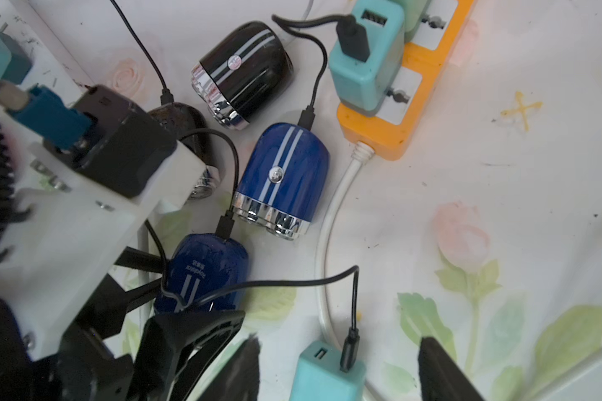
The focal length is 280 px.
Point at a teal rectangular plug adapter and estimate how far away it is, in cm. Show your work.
Position in the image: (328, 390)
Edge pixels: (293, 382), (361, 397)
Size in pixels = sqrt((361 - 293)^2 + (397 - 382)^2) = 70 px
Actual size ≈ 4.2 cm
Distance from the camera = focal length * actual size / size in pixels = 280 * 4.2 / 70 = 16.8 cm
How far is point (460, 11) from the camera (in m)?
0.175
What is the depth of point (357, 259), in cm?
20.0
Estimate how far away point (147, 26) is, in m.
0.255
